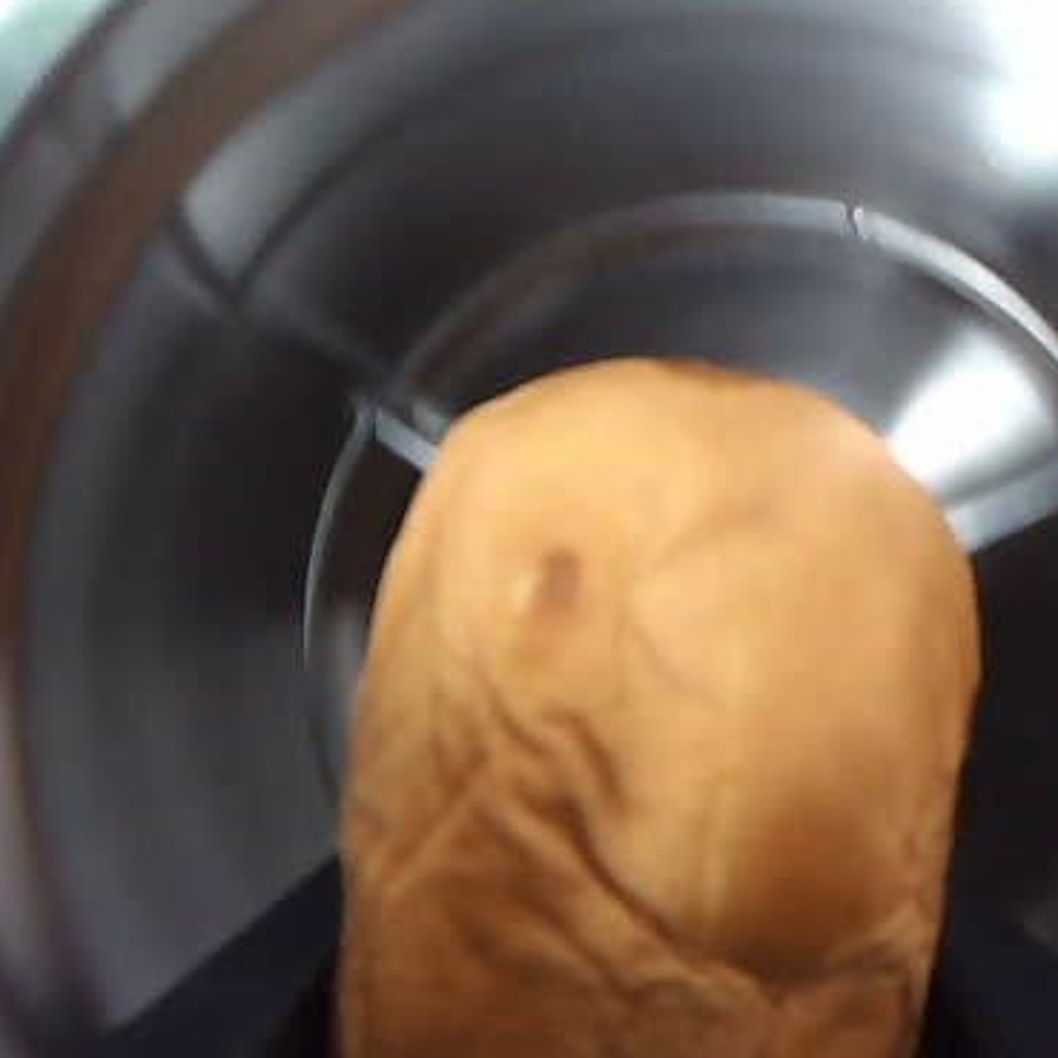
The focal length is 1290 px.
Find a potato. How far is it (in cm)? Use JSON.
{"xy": [666, 692], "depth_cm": 8.3}
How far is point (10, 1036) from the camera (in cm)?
13.4
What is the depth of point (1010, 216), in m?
0.17
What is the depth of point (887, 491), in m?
0.09
